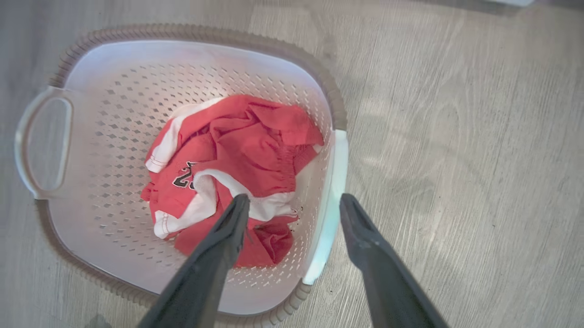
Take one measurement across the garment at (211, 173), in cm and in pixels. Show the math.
Physical size ≈ 20.0 cm
Opposite edges: (147, 159), (294, 191)
Size in pixels = √((294 - 147)² + (191 - 159)²) = 150 px
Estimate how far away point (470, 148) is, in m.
0.276
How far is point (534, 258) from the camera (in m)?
0.253
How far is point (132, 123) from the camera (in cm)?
29.8
